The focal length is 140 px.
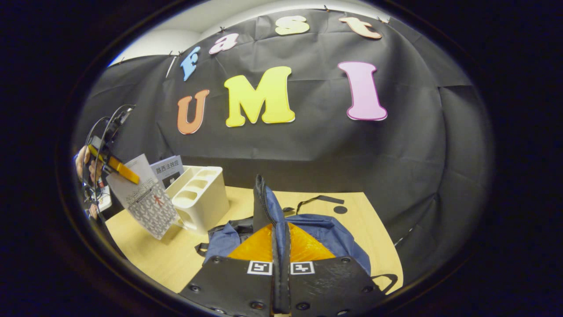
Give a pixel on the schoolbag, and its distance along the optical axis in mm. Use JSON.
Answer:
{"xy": [327, 237], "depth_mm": 340}

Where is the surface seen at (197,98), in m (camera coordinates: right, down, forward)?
(-0.503, -0.518, 0.682)

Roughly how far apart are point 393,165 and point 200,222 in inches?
29.90

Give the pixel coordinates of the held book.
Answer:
(147, 204)

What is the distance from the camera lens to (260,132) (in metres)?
0.614

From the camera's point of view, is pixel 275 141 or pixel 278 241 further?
pixel 275 141

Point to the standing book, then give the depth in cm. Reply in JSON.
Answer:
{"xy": [167, 169], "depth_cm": 46.3}

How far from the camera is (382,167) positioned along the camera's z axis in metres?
0.499

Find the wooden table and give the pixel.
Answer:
(150,251)

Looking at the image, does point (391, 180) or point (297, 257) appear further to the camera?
point (391, 180)

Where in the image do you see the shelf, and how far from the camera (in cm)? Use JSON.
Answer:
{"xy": [204, 198], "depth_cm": 40.1}

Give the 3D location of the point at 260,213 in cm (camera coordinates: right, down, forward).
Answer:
(-2.1, 5.4, 15.9)

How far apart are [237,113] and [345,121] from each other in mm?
488

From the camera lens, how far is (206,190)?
0.409 metres

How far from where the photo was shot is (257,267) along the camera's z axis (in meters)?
0.065

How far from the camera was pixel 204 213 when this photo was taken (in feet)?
1.296

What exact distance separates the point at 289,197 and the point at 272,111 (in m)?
0.435

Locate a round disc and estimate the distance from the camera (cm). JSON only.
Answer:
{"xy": [339, 210], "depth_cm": 51.3}

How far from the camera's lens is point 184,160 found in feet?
2.728

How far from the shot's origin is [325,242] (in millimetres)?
327

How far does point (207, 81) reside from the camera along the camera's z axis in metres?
0.628

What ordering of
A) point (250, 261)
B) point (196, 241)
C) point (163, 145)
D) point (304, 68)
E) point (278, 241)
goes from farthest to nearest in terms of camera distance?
point (163, 145) → point (304, 68) → point (196, 241) → point (278, 241) → point (250, 261)

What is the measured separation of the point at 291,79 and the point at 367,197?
2.285 ft
